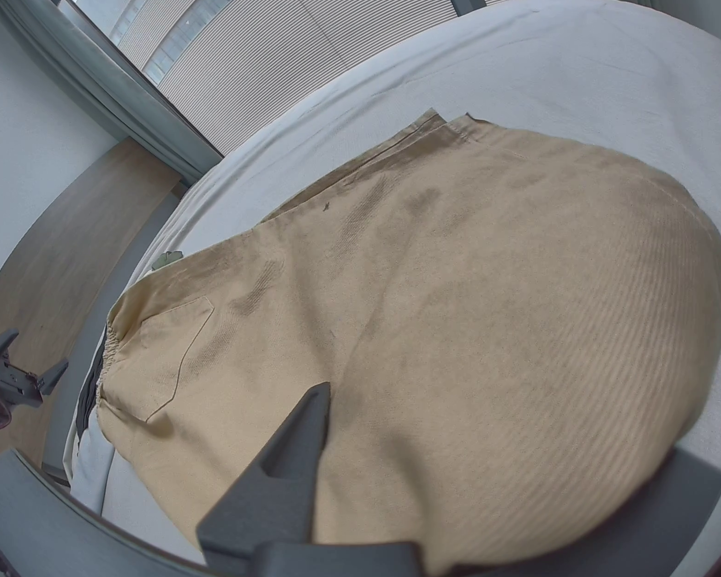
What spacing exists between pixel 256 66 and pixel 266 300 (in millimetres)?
1175

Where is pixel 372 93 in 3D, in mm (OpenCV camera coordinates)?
(25, -300, 301)

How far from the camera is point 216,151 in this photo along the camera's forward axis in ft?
3.35

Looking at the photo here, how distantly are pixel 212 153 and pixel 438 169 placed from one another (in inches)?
50.52

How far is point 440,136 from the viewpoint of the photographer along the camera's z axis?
5.96 inches

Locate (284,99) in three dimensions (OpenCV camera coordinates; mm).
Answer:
(-336, -850, 850)

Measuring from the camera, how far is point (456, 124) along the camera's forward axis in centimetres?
14.8

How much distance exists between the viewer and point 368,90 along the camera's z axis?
12.86 inches

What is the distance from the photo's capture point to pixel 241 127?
931 mm

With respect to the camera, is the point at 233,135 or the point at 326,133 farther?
the point at 233,135

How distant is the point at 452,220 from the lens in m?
0.12

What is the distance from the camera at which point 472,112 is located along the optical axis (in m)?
0.16

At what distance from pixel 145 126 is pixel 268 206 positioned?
47.16 inches

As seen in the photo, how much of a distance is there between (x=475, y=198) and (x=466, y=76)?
217 mm

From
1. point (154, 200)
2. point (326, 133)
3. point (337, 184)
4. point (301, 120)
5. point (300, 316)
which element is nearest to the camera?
point (300, 316)

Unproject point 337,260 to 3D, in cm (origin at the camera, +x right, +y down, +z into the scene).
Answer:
(-1.4, -1.7, 14.6)

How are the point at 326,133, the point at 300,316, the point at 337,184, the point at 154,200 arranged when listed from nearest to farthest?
1. the point at 300,316
2. the point at 337,184
3. the point at 326,133
4. the point at 154,200

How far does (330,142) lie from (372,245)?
220mm

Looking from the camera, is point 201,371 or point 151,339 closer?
point 201,371

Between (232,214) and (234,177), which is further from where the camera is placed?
(234,177)

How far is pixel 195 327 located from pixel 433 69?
43.5 centimetres

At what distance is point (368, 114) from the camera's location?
263 millimetres

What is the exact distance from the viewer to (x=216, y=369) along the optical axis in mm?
145
